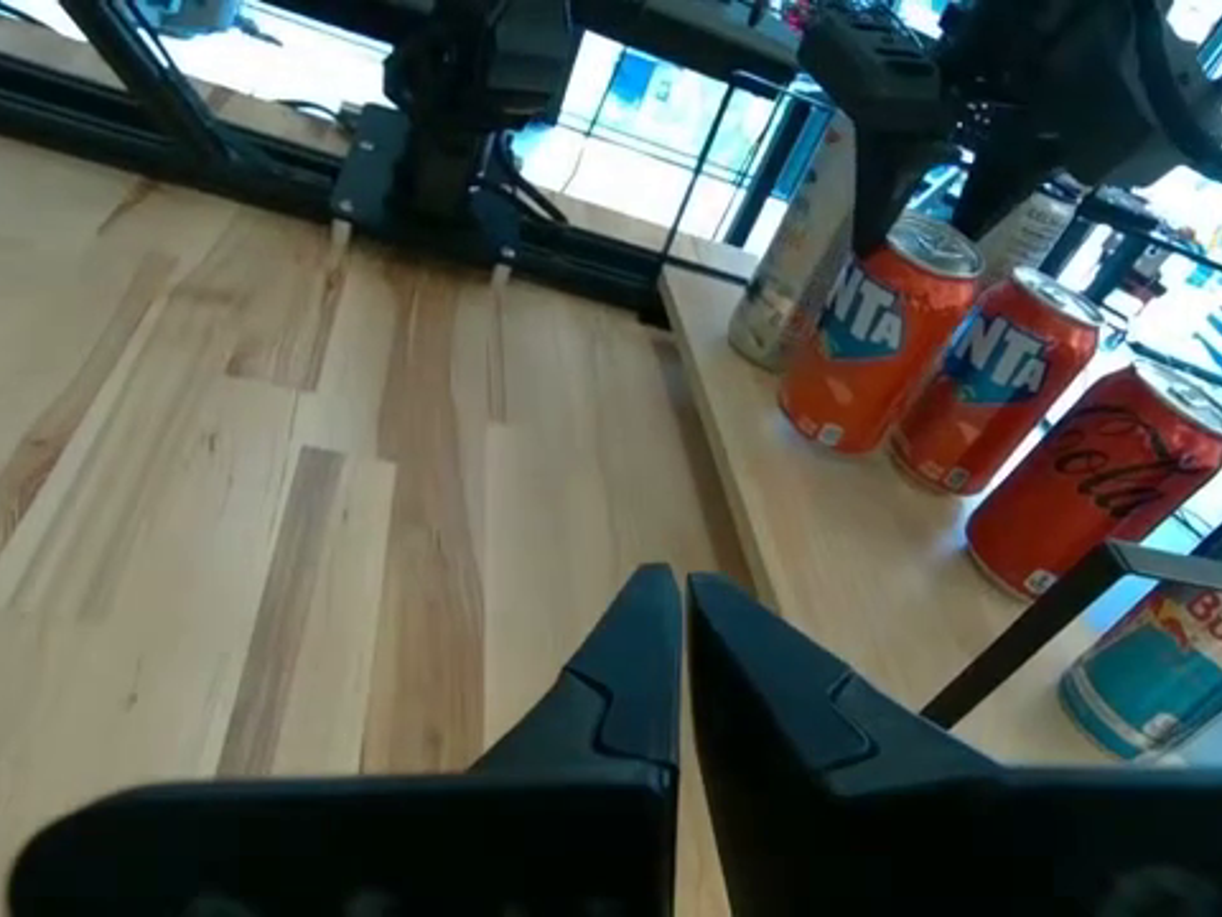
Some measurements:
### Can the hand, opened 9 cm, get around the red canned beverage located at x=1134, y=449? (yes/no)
yes

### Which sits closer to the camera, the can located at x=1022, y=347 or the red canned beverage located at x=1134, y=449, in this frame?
red canned beverage

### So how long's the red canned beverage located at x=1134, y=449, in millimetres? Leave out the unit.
129

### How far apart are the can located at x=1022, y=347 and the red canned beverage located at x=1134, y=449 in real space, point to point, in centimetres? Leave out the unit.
8.0

